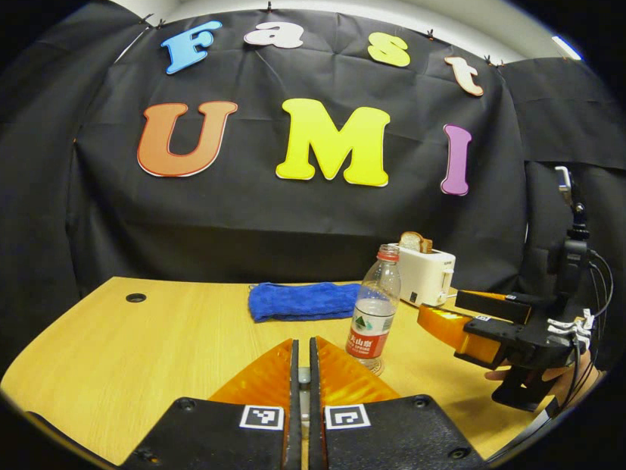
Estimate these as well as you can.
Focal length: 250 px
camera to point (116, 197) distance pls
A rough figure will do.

Roughly 54 cm from the viewpoint.

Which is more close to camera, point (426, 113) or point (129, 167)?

Point (129, 167), by the look of it.

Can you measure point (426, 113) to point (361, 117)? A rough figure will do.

Just about 28 cm.

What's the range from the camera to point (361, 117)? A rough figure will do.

I'd say 68 cm.

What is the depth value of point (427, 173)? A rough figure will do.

It's about 73 cm away.

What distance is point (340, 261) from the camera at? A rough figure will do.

Looks like 73 cm.

